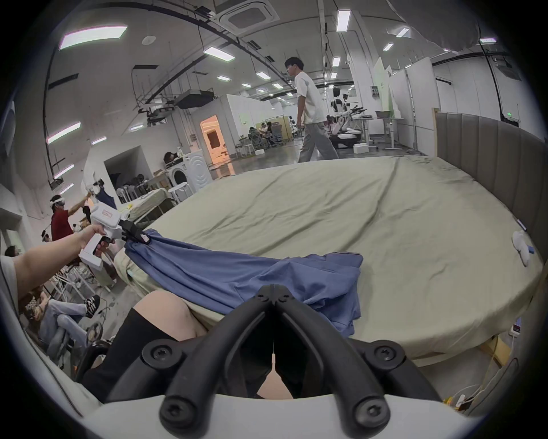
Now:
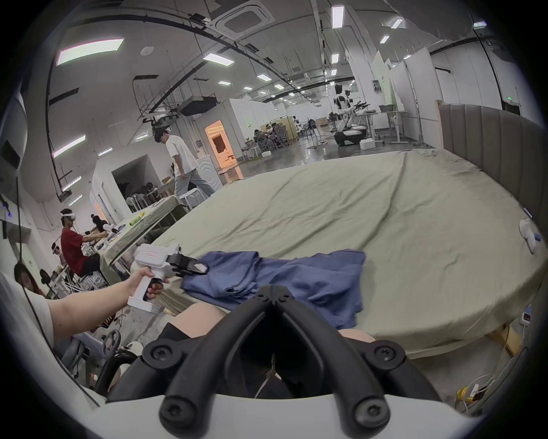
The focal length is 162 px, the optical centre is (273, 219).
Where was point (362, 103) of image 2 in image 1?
[359, 108]
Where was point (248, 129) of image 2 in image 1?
[243, 126]
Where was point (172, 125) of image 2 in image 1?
[167, 117]
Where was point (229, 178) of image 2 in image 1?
[220, 174]
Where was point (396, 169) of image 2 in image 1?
[387, 173]
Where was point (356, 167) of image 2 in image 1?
[345, 169]
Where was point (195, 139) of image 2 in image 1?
[189, 133]
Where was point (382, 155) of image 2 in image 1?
[373, 158]
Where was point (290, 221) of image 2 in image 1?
[272, 219]
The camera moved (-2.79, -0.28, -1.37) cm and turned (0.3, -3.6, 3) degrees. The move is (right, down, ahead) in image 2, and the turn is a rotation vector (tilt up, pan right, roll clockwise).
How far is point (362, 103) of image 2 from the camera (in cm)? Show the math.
In image 1: (359, 108)
Lens distortion: too large to triangulate
Estimated depth ≈ 290.0 cm
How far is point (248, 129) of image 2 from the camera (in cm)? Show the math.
In image 1: (243, 126)
Lens distortion: too large to triangulate
Estimated depth ≈ 697.7 cm
